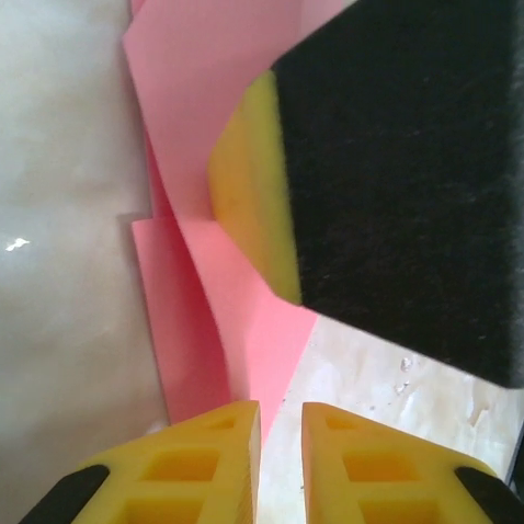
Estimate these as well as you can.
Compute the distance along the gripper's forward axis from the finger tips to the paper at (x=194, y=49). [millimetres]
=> That'd be 54 millimetres.
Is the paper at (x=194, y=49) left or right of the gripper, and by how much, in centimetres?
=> 2.3 centimetres to the left, roughly.
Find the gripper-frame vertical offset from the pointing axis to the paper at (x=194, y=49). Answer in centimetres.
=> Go 7.3 centimetres up.
